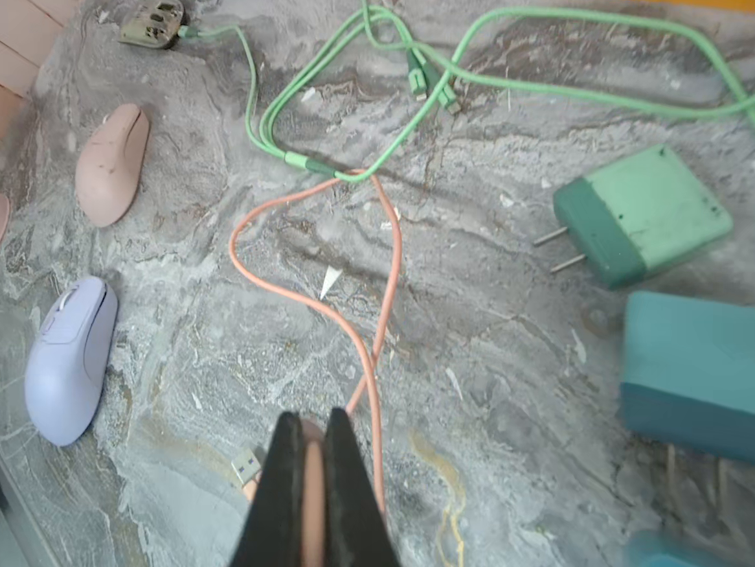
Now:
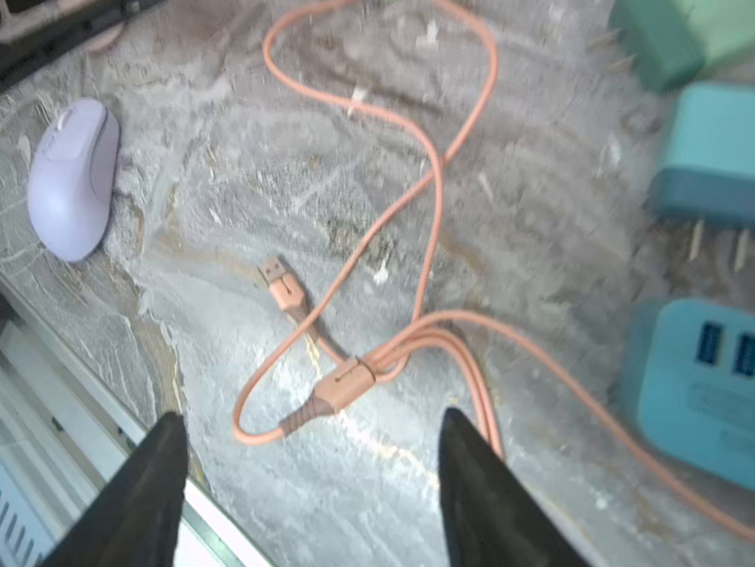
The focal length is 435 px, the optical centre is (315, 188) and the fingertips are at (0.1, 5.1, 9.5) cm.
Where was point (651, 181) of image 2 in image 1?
[619, 389]
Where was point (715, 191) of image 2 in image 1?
[682, 416]
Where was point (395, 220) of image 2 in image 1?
[368, 417]
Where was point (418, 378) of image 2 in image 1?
out of view
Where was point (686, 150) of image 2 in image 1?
[643, 366]
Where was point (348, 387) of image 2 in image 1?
out of view
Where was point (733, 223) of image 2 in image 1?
[710, 451]
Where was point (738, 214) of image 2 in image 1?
[711, 445]
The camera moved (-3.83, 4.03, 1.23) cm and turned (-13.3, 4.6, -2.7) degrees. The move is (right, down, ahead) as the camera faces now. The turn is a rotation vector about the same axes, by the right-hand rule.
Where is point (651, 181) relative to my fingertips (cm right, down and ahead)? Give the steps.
Same point in image 1: (619, 389)
Lens distortion: small
Without the rotation = (619, 389) rotated by (13.3, -4.6, 2.7) degrees = (544, 281)
Disparity in x = 544 − 651 = -107 px
Pixels from centre = 544 − 315 = 229 px
Depth = (focal length × move right − pixels from centre × move ahead) / disparity = (435 × (-3.83) − 229 × 1.23) / (-107) = (-1666.05 − 281.67) / (-107) = -1947.72 / (-107) = 18.2 cm
Right of the camera = (x − centre x) × depth / focal length = (651 − 315) × 18.2 / 435 = 14.1 cm
Down from the camera = (y − centre y) × depth / focal length = (181 − 188) × 18.2 / 435 = -0.3 cm
Offset = (right, down, depth) − fingertips = (14.1, -0.3, 18.2) − (0.1, 5.1, 9.5) = (14.0, -5.4, 8.7) cm
If I closed now, would that point be between the fingertips? no
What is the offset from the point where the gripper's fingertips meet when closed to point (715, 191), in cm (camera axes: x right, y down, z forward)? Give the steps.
Same point in image 1: (682, 416)
Lens distortion: small
Without the rotation = (682, 416) rotated by (13.3, -4.6, 2.7) degrees = (591, 304)
Disparity in x = 591 − 715 = -124 px
Pixels from centre = 591 − 315 = 276 px
Depth = (focal length × move right − pixels from centre × move ahead) / disparity = (435 × (-3.83) − 276 × 1.23) / (-124) = (-1666.05 − 339.48) / (-124) = -2005.53 / (-124) = 16.2 cm
Right of the camera = (x − centre x) × depth / focal length = (715 − 315) × 16.2 / 435 = 14.9 cm
Down from the camera = (y − centre y) × depth / focal length = (191 − 188) × 16.2 / 435 = 0.1 cm
Offset = (right, down, depth) − fingertips = (14.9, 0.1, 16.2) − (0.1, 5.1, 9.5) = (14.8, -5.0, 6.7) cm
If I closed now, would that point be between the fingertips? no
